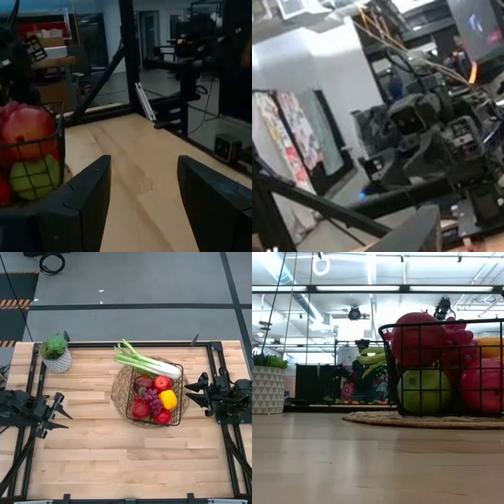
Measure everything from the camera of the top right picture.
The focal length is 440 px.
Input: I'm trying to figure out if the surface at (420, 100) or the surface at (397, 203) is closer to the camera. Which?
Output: surface at (420, 100)
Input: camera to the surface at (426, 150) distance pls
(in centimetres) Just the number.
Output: 58.2
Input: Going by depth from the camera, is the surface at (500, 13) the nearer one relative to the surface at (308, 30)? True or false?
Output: true
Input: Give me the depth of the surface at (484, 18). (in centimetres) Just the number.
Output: 111.3
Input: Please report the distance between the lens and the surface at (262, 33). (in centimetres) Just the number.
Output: 579.6
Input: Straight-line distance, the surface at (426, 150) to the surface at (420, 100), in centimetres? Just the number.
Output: 8.6
